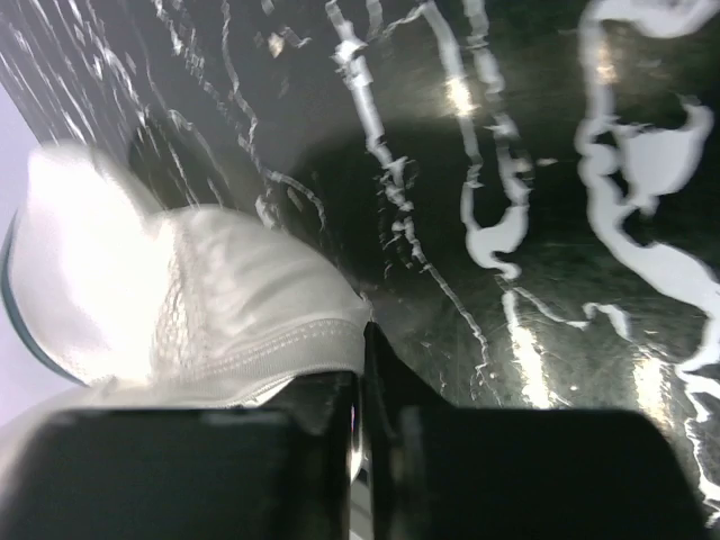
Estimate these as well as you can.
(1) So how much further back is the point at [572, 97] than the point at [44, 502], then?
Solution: Depth-wise, the point at [572, 97] exceeds the point at [44, 502] by 65 mm.
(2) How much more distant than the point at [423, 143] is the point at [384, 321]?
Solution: The range offset of the point at [384, 321] beyond the point at [423, 143] is 69 mm.
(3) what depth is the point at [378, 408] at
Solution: The distance between the lens and the point at [378, 408] is 79 mm.
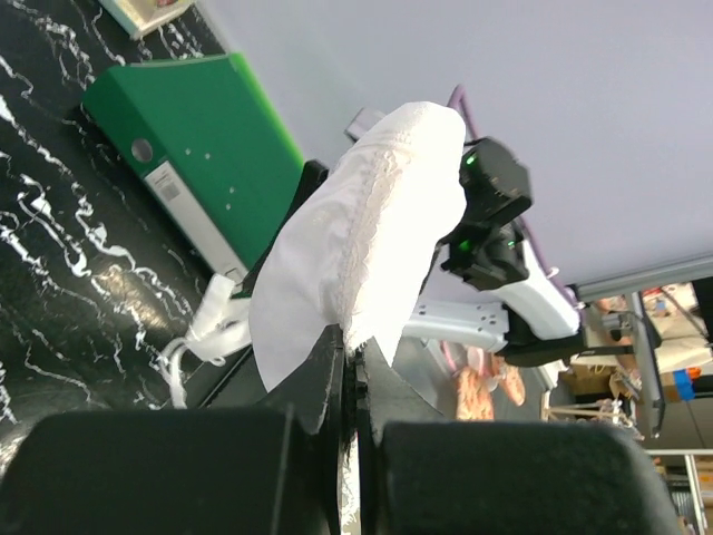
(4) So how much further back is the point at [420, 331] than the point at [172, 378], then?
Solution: Depth-wise, the point at [420, 331] exceeds the point at [172, 378] by 96 mm.
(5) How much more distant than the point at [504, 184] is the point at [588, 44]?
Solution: The range offset of the point at [588, 44] beyond the point at [504, 184] is 291 mm.
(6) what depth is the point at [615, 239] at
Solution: The distance between the lens and the point at [615, 239] is 779 mm.
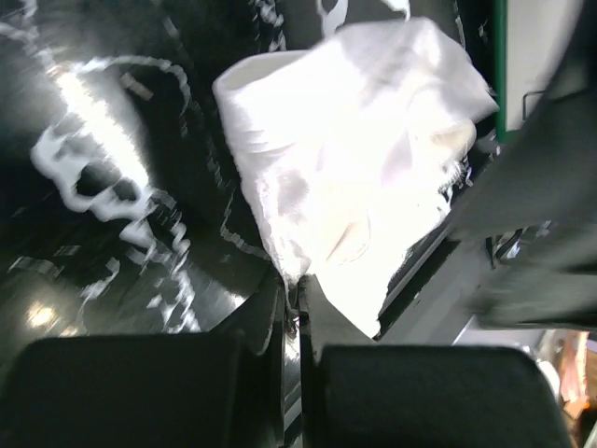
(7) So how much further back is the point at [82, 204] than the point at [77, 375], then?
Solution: Depth-wise, the point at [82, 204] exceeds the point at [77, 375] by 96 mm.
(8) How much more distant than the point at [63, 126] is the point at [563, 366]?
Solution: The range offset of the point at [563, 366] beyond the point at [63, 126] is 546 mm.
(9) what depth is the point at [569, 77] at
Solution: The distance between the lens and the point at [569, 77] is 130 mm.
